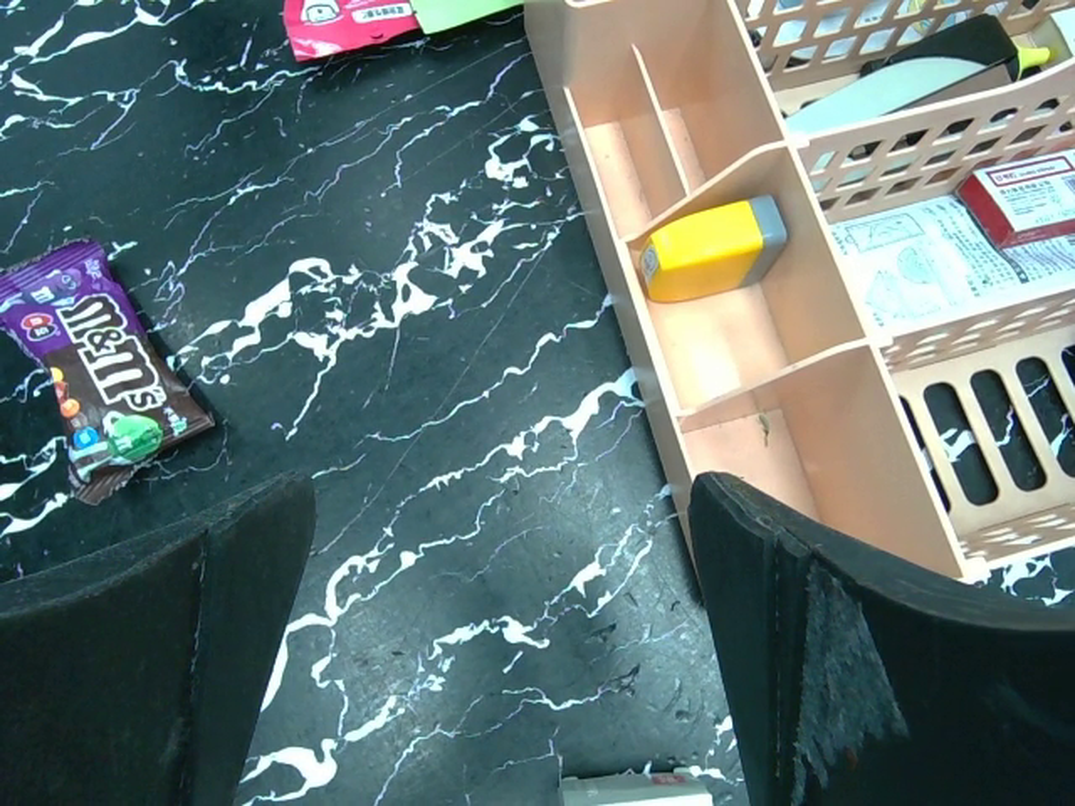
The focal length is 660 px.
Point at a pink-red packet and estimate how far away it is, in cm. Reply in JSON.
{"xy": [341, 29], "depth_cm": 34.3}
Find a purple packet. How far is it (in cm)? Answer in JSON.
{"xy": [69, 314], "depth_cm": 29.7}
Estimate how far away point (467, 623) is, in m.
0.285
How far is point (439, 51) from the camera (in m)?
0.356
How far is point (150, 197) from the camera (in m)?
0.335
